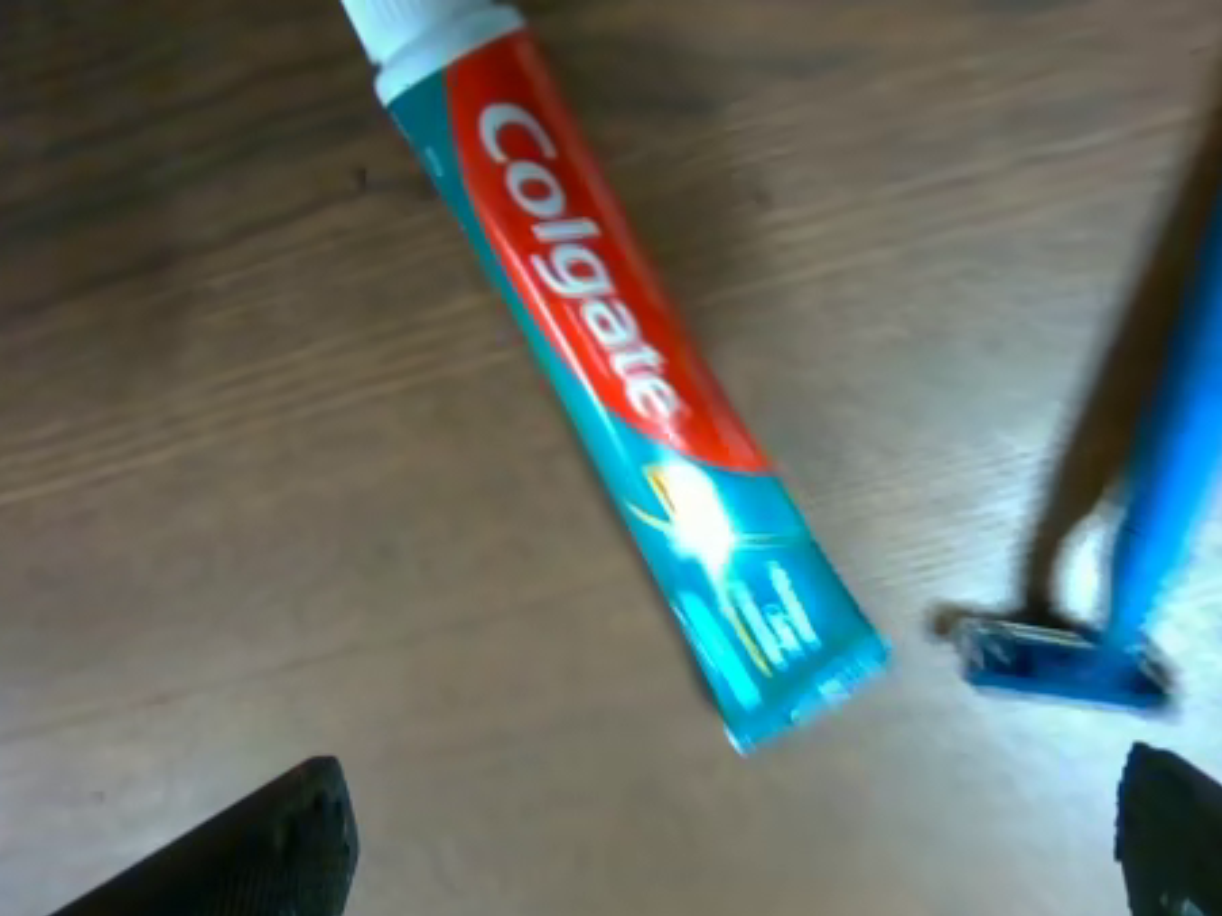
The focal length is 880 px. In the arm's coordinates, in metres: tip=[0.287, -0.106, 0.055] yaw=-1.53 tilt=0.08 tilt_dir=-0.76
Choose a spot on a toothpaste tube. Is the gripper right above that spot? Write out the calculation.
Toothpaste tube: pixel (619, 367)
Where the gripper would land: (687, 580)
Offset right in the image ≈ -0.010 m
Offset up in the image ≈ 0.037 m
Image right, in the arm's axes = (cos(yaw), sin(yaw)) = (cos(-1.53), sin(-1.53)) = (0.041, -0.999)
Image up, in the arm's axes = (-sin(yaw), cos(yaw)) = (0.999, 0.041)
Move = offset right · image right + offset up · image up = -0.010 · (0.041, -0.999) + 0.037 · (0.999, 0.041) = (0.037, 0.012) m
New position = tip + move = (0.287, -0.106) + (0.037, 0.012) = (0.324, -0.094) m
Distance to move = √(0.037² + 0.012²) = 0.039 m
Lined up (within 0.02 m)? 0.039 ≥ 0.02, so no
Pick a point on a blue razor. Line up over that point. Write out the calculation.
Blue razor: pixel (1190, 380)
Where the gripper would land: (687, 580)
Offset right in the image ≈ 0.079 m
Offset up in the image ≈ 0.033 m
Image right, in the arm's axes = (cos(yaw), sin(yaw)) = (cos(-1.53), sin(-1.53)) = (0.041, -0.999)
Image up, in the arm's axes = (-sin(yaw), cos(yaw)) = (0.999, 0.041)
Move = offset right · image right + offset up · image up = 0.079 · (0.041, -0.999) + 0.033 · (0.999, 0.041) = (0.036, -0.078) m
New position = tip + move = (0.287, -0.106) + (0.036, -0.078) = (0.323, -0.184) m
Distance to move = √(0.036² + (-0.078)²) = 0.086 m
Lined up to begin with (within 0.02 m)? 0.086 ≥ 0.02, so no
